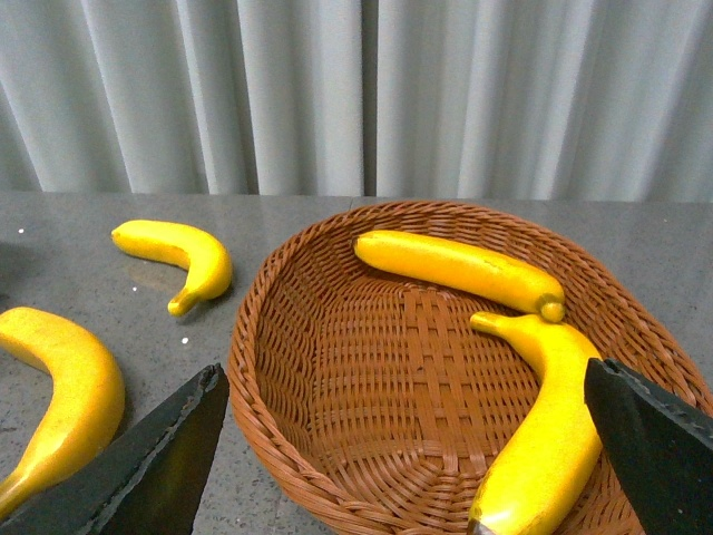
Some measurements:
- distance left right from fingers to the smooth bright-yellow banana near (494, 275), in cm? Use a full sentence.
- The lateral move that lines the hand up with the smooth bright-yellow banana near (494, 275) is 10.2 cm to the right.
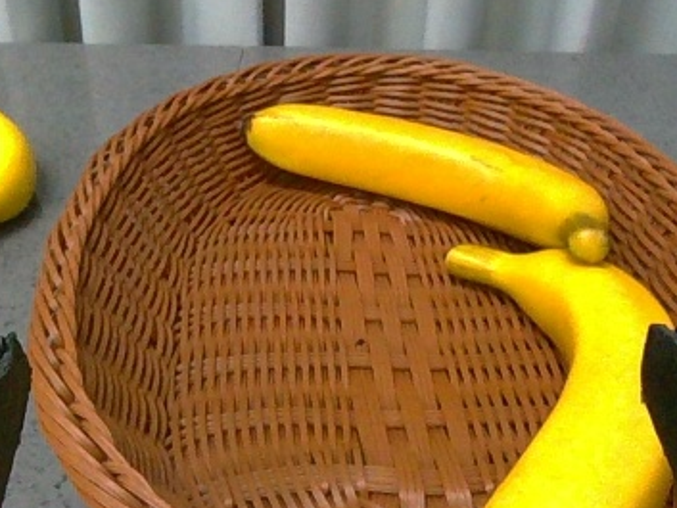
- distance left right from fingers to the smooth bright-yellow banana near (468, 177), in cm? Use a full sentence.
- The lateral move that lines the hand up with the smooth bright-yellow banana near (468, 177) is 9.5 cm to the right.
